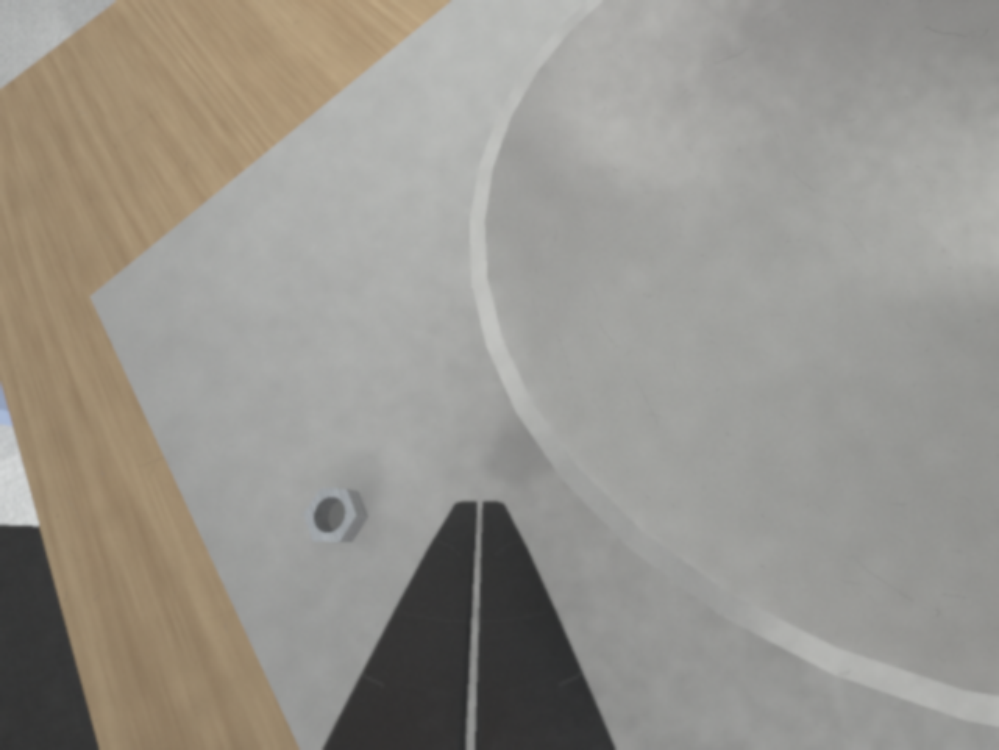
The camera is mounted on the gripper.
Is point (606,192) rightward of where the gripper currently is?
Yes

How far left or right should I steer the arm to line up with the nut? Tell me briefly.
Just about 1.6 inches left.

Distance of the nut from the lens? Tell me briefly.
It's about 4.9 inches away.

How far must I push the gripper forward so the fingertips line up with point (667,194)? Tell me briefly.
Approx. 1.3 inches.

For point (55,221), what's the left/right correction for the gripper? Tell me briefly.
7.0 inches left to line up with point (55,221).

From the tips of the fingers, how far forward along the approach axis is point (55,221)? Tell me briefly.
Approx. 4.3 inches.

